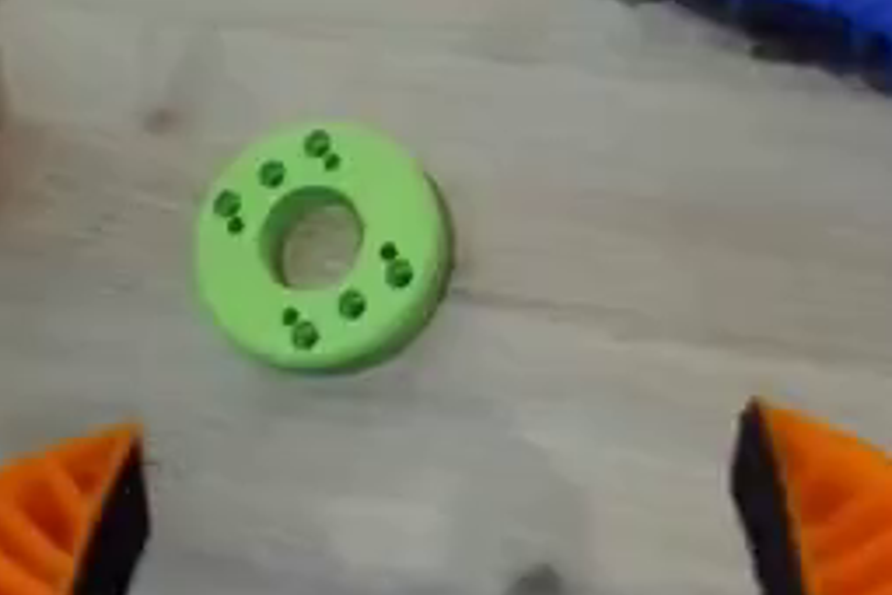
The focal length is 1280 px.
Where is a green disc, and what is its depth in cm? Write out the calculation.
Pixel: (306, 327)
Edge pixels: (197, 246), (449, 246)
Size in pixels = 449 - 197 = 252 px
Actual size ≈ 9.0 cm
Depth = focal length · actual size / size in pixels = 1280 · 9.0 / 252 = 45.7 cm
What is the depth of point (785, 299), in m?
0.419
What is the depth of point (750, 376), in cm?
41.6
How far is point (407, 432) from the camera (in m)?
0.439
